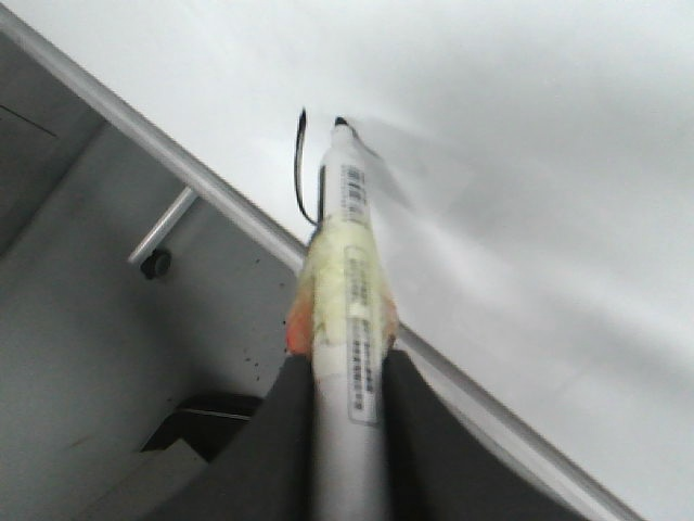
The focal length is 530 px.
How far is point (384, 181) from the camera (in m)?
0.17
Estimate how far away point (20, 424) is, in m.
1.17
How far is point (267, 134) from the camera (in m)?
0.20
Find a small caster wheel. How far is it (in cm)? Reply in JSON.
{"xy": [155, 266], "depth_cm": 114.5}
